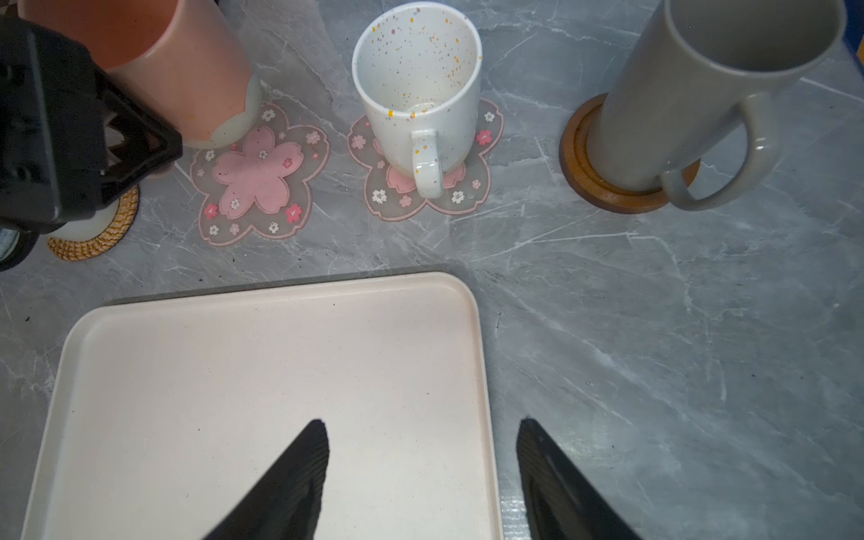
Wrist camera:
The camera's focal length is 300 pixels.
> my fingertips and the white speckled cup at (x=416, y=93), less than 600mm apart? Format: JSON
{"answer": true}
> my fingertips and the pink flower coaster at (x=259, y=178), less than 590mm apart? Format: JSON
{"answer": true}
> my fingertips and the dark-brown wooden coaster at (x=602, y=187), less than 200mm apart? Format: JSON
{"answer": false}
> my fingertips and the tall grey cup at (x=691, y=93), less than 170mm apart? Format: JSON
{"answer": false}
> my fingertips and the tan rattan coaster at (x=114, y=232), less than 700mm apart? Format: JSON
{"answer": true}
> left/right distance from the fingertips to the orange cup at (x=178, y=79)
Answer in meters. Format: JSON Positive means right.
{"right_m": -0.135}
